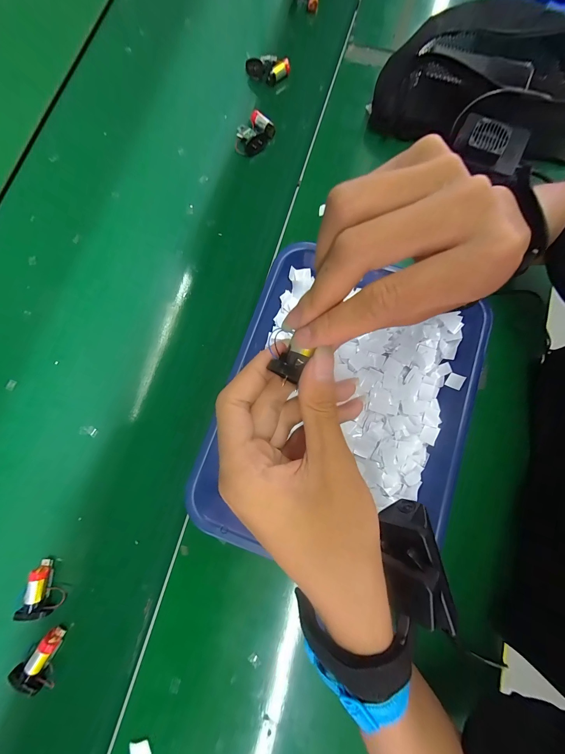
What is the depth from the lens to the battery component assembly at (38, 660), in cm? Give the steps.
Edges: (67, 628), (12, 687)
True size across the line of sight ≈ 8.1 cm
Size in the image = √((67 − 12)² + (687 − 628)²) = 81 px
Focal length ≈ 280 px
Depth = focal length × true size / size in the image = 280 × 8.1 / 81 = 28.0 cm
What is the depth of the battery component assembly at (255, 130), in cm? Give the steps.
Edges: (268, 118), (239, 153)
True size across the line of sight ≈ 6.7 cm
Size in the image = √((268 − 239)² + (153 − 118)²) = 45 px
Depth = focal length × true size / size in the image = 280 × 6.7 / 45 = 41.7 cm
